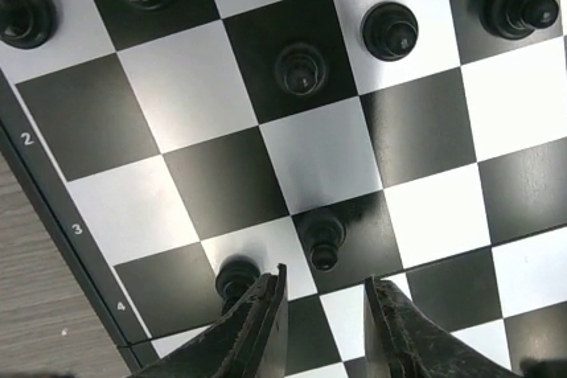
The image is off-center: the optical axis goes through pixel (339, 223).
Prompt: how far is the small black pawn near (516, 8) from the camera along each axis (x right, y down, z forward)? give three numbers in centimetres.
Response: [4.7, -5.7, 13.7]

